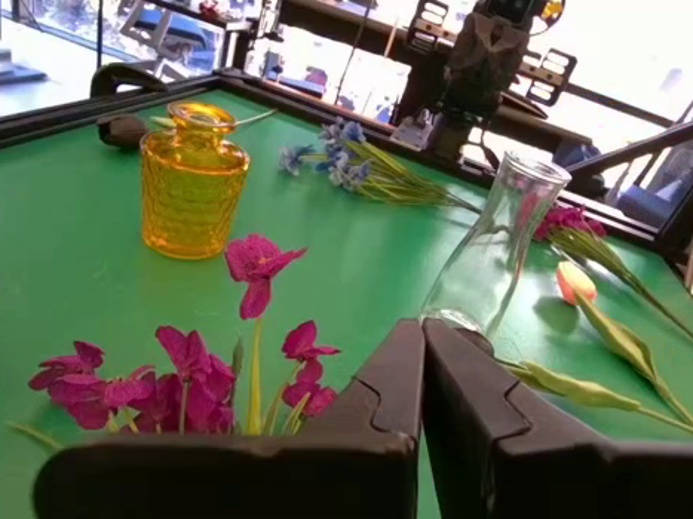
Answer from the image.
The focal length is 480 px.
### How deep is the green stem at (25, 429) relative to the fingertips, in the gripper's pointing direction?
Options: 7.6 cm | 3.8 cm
7.6 cm

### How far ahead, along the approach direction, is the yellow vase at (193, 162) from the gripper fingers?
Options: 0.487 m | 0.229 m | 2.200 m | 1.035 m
0.229 m

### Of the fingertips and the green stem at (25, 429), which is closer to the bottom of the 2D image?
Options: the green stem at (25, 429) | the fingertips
the green stem at (25, 429)

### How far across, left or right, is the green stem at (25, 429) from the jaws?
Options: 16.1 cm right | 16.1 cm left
16.1 cm left

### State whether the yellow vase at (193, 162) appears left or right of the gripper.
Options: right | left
left

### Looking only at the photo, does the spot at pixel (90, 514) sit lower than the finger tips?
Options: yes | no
yes

